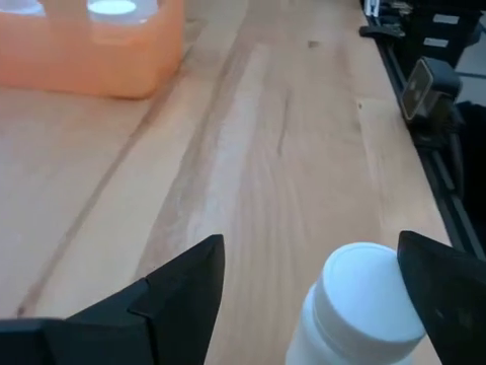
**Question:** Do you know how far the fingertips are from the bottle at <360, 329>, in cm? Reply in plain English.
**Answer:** The distance from the fingertips to the bottle at <360, 329> is 3.1 cm.

